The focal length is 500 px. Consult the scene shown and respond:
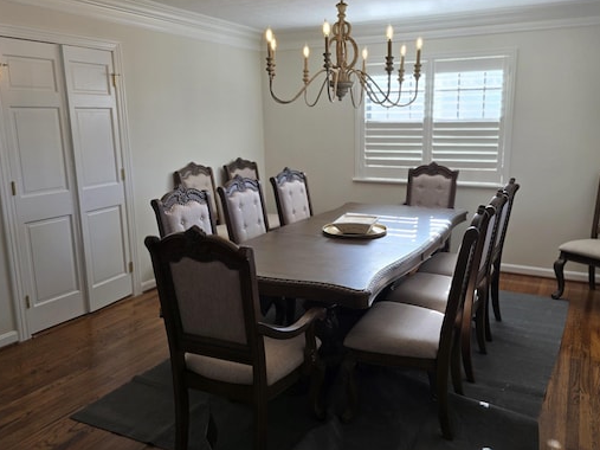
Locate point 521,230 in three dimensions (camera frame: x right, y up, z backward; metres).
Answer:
(2.03, -0.05, -4.49)

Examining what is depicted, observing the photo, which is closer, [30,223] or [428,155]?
[30,223]

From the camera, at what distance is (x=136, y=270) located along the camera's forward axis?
14.1 ft

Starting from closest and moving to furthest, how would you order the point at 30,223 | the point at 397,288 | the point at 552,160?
the point at 397,288 < the point at 30,223 < the point at 552,160

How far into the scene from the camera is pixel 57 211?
3627mm

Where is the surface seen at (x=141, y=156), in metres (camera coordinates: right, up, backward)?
(-1.33, 0.57, -4.25)

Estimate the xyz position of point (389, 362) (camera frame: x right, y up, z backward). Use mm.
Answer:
(410, -626, -2262)

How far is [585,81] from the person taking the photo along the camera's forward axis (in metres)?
4.04

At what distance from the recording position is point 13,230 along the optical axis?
3.35m

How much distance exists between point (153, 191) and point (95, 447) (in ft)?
8.12

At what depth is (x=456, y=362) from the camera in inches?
101

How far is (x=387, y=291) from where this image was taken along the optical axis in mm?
3154

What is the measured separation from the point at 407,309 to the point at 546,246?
2.55 m

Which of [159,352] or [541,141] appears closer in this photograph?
[159,352]

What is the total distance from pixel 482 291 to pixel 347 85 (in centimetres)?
146

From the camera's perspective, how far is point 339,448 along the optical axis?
2.18 meters

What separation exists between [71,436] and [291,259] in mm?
1316

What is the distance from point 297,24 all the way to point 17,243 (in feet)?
10.3

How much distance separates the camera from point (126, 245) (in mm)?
4194

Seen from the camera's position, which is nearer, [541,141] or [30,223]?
[30,223]

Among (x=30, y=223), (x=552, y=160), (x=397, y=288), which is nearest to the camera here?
(x=397, y=288)

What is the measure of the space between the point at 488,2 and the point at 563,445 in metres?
3.29

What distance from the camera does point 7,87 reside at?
3.24 meters
